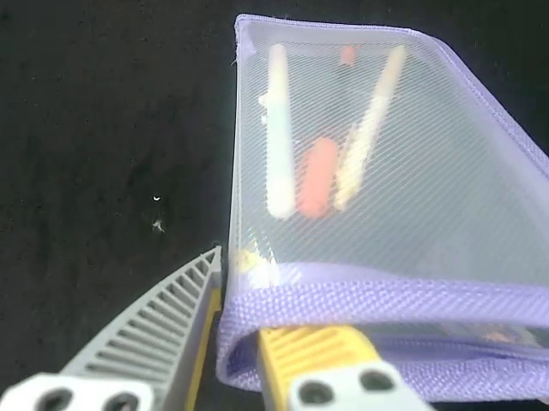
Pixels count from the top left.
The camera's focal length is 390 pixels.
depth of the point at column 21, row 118 About 0.260 m
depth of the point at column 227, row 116 About 0.254 m
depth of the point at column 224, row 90 About 0.257 m
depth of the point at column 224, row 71 About 0.259 m
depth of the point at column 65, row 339 About 0.239 m
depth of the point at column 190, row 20 About 0.268 m
